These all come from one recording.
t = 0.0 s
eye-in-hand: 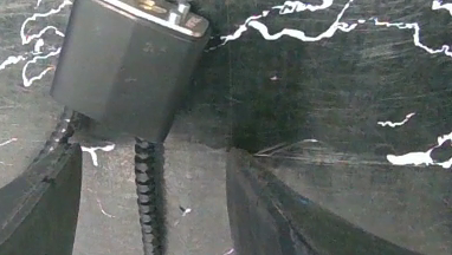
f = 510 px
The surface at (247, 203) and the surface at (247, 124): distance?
about 40 mm
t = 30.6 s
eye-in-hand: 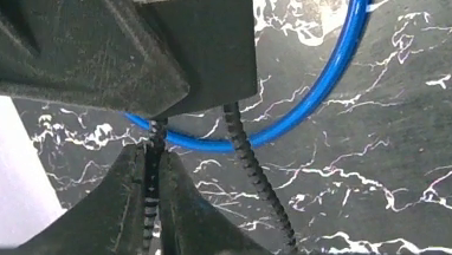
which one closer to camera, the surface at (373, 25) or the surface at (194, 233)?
the surface at (194, 233)
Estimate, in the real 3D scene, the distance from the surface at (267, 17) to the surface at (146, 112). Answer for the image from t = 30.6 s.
about 314 mm
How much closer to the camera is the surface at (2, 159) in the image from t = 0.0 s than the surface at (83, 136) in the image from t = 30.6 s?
493 mm
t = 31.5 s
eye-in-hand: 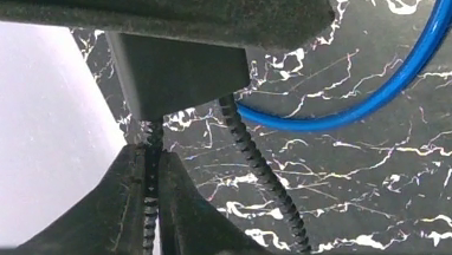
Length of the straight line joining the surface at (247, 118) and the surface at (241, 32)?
about 448 mm
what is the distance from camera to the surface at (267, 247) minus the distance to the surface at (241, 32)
about 529 mm
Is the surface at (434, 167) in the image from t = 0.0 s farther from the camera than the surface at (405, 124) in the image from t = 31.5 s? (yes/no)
no
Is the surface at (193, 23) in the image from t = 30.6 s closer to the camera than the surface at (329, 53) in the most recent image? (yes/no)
yes
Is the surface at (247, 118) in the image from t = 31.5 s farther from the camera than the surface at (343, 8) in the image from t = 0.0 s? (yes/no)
yes
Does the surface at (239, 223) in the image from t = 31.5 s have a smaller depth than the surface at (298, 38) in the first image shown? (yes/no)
no
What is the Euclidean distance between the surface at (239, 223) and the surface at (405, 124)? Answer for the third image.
about 283 mm
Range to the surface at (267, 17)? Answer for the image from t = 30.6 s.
about 425 mm
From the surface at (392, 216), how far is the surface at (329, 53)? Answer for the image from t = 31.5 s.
about 154 mm
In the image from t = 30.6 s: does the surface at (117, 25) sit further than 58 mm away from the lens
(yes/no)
yes
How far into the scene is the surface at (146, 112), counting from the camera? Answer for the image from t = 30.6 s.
about 128 mm
